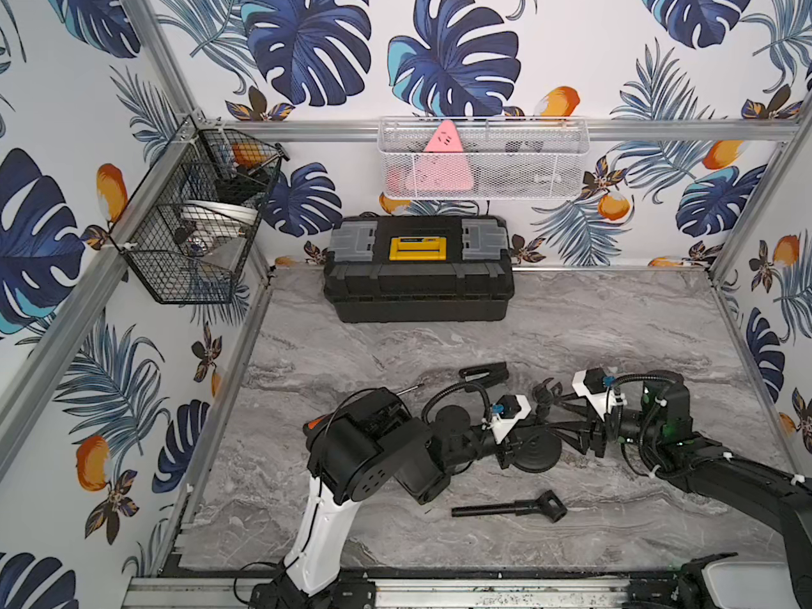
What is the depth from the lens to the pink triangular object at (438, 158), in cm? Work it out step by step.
Opposite edges: (438, 125), (438, 191)
Actual span ≈ 12.2 cm
Span in pixels = 191 − 125 = 66 px
Focal length ≈ 480 px
Distance from the camera = focal length × actual span / span in pixels = 480 × 12.2 / 66 = 88.7 cm
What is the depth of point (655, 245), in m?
1.228
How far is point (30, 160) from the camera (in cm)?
60.1
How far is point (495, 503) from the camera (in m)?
0.873
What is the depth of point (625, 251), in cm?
124.2
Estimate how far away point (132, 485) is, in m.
0.785
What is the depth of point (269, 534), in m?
0.836
